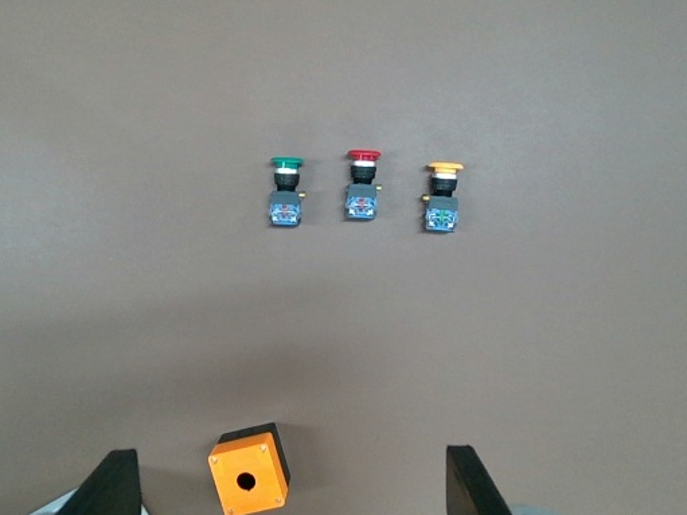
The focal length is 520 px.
From where the picture was taken, the spot at pixel (100, 512) is about 120 millimetres away.
The scene depth at the spot at pixel (511, 66) is 599 millimetres.
In camera coordinates, the spot at pixel (326, 163) has a depth of 613 millimetres.
Between the spot at pixel (511, 66) and the spot at pixel (316, 293), the distance is 345 millimetres.
The distance between the lens and the spot at pixel (321, 478) is 648 millimetres.
